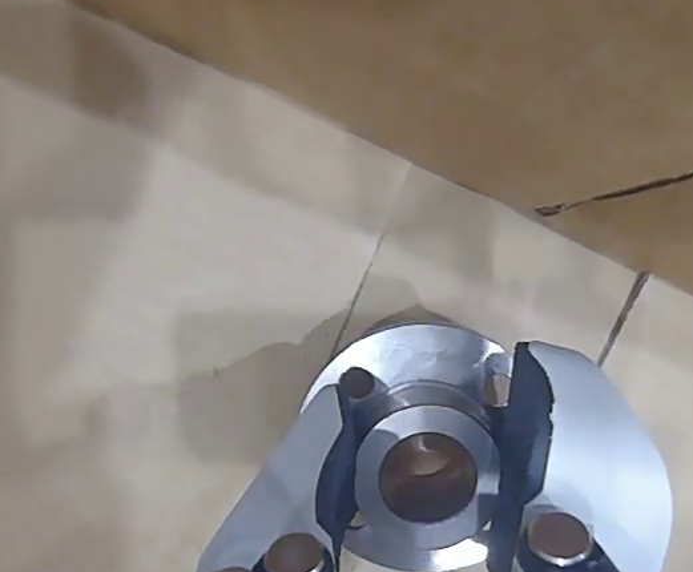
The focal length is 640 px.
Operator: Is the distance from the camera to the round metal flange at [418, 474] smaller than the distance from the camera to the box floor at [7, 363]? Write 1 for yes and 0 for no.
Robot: 1
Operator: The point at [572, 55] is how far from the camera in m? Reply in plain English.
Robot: Approximately 0.067 meters.
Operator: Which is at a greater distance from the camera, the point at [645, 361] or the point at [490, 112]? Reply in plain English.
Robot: The point at [645, 361] is further.
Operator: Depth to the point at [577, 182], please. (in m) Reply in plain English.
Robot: 0.108 meters, roughly.
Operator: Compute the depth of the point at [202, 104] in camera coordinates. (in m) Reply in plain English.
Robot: Roughly 0.147 meters.
